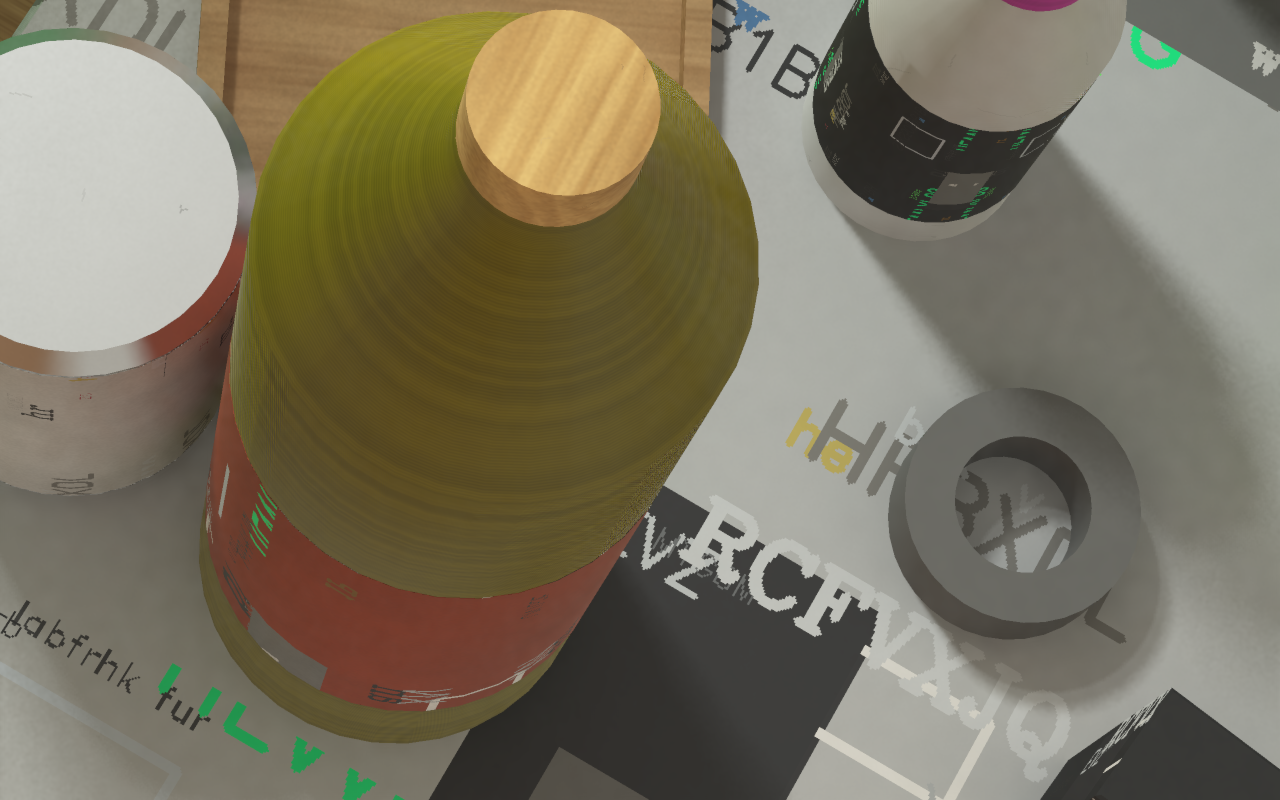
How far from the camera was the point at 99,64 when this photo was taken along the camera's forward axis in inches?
32.00

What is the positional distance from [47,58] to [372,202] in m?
0.183

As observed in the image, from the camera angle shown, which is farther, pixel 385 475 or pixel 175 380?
pixel 175 380

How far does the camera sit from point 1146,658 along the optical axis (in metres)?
0.927

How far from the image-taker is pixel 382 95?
0.662m

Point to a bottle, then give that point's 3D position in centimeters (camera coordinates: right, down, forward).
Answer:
[463,363], at (-2.9, -0.6, 65.1)

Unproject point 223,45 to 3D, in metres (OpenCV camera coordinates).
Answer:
(-0.096, -0.082, 0.923)

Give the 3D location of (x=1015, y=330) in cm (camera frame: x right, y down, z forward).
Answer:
(8.9, -1.6, 94.3)

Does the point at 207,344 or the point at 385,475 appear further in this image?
the point at 207,344

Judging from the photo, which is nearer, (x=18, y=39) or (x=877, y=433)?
(x=18, y=39)

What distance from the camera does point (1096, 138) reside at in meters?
0.959

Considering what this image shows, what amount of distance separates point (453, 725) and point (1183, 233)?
8.51 inches

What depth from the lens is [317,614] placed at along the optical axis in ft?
2.607

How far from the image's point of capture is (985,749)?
3.005 ft

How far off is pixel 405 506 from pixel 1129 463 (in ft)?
0.903

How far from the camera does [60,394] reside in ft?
2.666

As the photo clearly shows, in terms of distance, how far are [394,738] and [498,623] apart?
0.122 metres

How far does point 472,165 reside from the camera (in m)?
0.616
